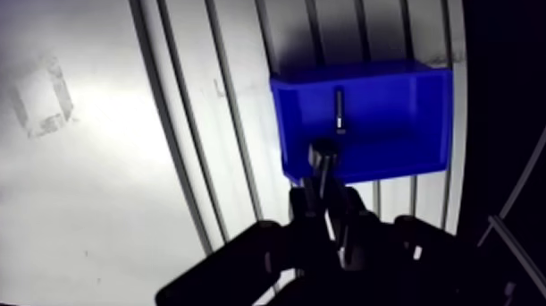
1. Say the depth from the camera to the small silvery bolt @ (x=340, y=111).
35.6 cm
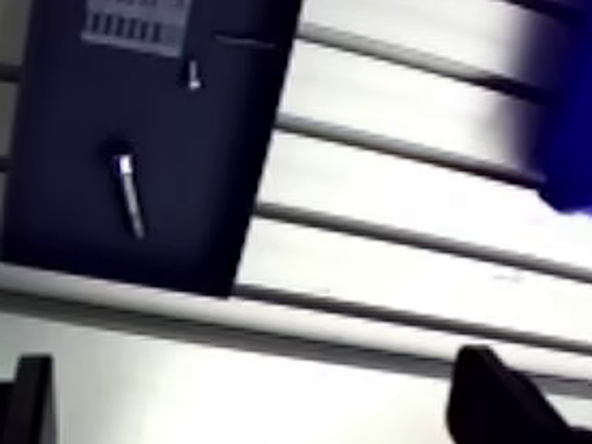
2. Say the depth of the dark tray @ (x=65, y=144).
41.0 cm
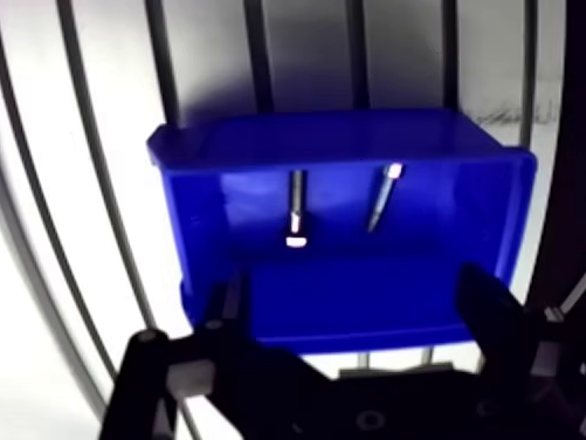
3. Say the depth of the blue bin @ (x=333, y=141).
19.2 cm
